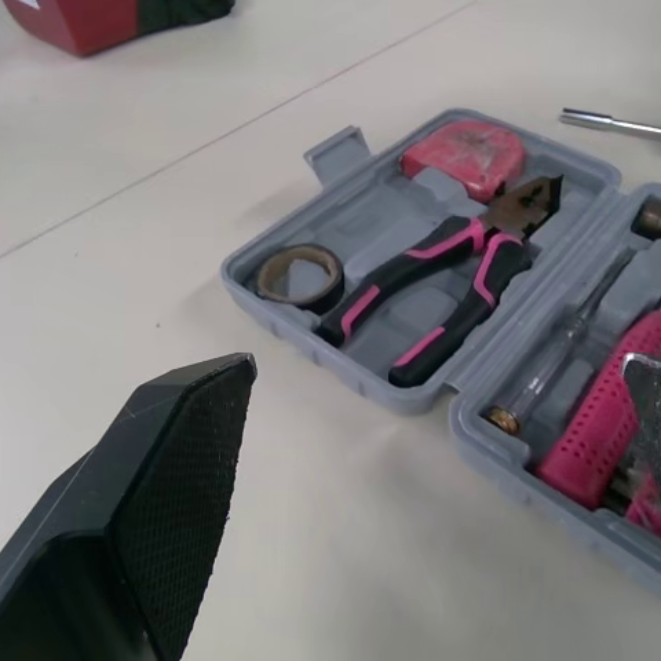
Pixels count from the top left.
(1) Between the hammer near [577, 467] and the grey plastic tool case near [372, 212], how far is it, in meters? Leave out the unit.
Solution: 0.171
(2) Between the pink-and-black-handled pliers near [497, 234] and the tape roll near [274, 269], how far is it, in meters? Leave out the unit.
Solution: 0.110
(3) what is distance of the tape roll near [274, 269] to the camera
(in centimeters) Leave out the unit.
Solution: 26.3
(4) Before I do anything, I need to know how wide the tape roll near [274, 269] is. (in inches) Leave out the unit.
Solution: 1.6
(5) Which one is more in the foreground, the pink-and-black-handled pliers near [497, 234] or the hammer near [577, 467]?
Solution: hammer
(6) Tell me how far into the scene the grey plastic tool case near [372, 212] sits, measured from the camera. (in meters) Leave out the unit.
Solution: 0.293
